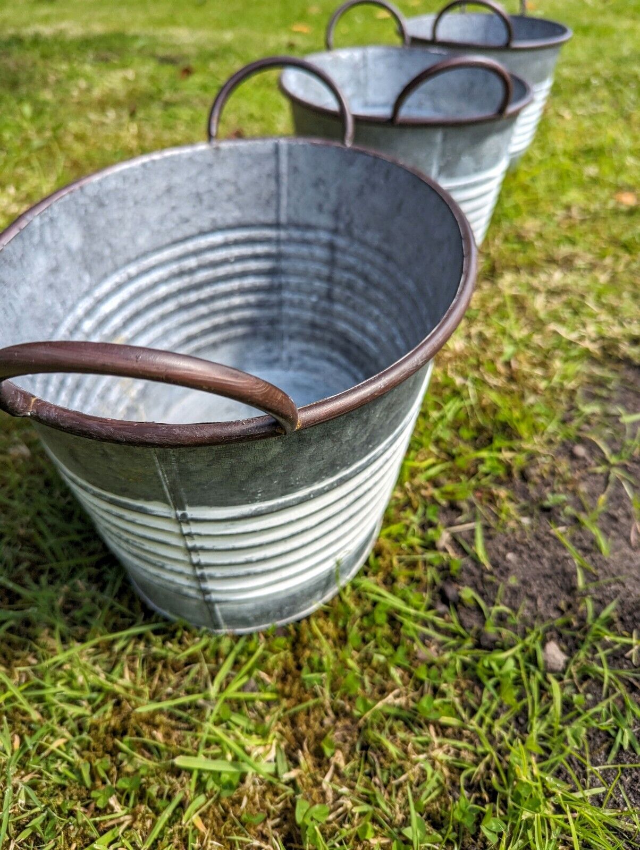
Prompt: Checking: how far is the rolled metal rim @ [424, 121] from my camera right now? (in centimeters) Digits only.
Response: 81.0

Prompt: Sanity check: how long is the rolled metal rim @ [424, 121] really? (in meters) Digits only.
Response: 0.259

